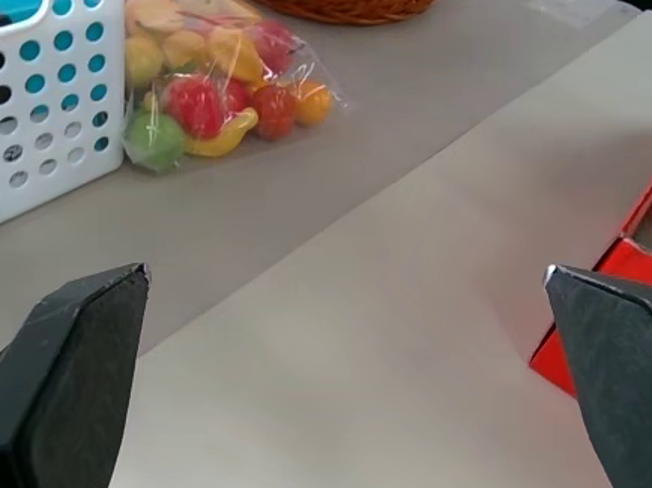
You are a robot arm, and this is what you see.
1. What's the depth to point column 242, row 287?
24.8 centimeters.
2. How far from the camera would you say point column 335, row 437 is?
20.8 centimeters.
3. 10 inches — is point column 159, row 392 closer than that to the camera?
Yes.
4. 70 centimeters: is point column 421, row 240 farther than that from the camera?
No.
